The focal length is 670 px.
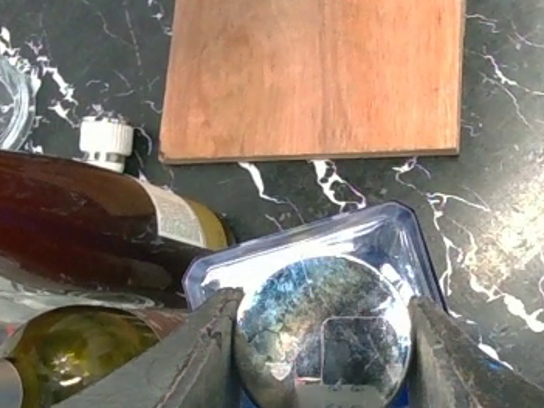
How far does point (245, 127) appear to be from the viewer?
0.480 meters

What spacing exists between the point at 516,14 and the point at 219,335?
383 millimetres

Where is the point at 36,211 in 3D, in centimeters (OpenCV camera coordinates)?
(-10.8, 0.4, 32.2)

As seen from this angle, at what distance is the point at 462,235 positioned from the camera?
0.412m

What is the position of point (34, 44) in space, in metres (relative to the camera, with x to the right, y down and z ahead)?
(-0.202, -0.137, 0.603)

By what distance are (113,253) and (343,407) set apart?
0.854ft

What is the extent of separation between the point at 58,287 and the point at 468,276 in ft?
0.777

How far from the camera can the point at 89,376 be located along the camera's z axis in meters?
0.278

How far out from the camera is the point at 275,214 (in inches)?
18.54

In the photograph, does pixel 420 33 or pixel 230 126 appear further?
pixel 230 126

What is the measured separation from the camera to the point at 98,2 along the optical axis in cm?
58.2

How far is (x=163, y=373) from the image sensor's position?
0.096 m

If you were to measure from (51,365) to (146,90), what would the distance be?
310mm

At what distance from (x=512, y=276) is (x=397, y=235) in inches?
11.03

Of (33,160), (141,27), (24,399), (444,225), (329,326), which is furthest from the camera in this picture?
(141,27)

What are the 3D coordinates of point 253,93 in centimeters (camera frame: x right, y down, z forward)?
(-1.2, -7.8, 48.3)

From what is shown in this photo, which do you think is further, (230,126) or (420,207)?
(230,126)

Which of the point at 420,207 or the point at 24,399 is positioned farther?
the point at 420,207

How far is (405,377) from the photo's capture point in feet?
0.392

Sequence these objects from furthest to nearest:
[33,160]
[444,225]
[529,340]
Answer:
[444,225]
[529,340]
[33,160]

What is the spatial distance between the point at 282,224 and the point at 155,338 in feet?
0.570

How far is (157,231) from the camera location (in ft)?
1.264

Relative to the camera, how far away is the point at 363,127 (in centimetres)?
44.1
